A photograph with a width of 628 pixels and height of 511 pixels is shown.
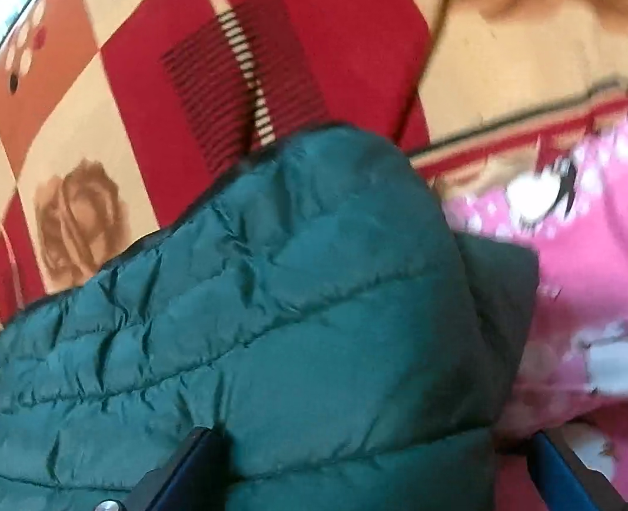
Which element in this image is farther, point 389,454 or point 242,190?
point 242,190

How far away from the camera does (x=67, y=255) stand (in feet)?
1.21

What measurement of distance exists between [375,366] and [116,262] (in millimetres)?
186

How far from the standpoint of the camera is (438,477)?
0.07 metres

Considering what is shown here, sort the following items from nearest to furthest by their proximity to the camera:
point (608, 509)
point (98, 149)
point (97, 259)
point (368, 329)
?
point (608, 509) < point (368, 329) < point (98, 149) < point (97, 259)

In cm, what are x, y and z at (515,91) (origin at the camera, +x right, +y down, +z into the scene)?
(12.3, -11.4, 19.4)

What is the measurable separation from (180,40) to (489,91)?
24.4 cm

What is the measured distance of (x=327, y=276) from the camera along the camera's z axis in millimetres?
117

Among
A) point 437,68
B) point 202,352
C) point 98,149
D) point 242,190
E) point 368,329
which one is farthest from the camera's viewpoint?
point 98,149

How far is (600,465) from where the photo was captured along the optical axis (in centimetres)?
9.2

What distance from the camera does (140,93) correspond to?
0.924 feet

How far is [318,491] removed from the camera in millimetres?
78

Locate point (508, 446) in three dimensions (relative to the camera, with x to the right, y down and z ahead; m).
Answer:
(0.077, 0.075, 0.116)

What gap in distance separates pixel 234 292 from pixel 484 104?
0.19m

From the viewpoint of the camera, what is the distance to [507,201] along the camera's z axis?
19.0 centimetres

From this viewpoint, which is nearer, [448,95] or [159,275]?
[159,275]

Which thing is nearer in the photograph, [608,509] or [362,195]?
[608,509]

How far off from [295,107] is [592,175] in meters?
0.20

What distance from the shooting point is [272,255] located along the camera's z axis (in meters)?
0.14

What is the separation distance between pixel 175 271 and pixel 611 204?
0.23m

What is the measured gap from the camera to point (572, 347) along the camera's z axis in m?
0.13

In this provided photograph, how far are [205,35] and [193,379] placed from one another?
266mm

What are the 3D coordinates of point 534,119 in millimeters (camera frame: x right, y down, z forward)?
(134, -95, 191)
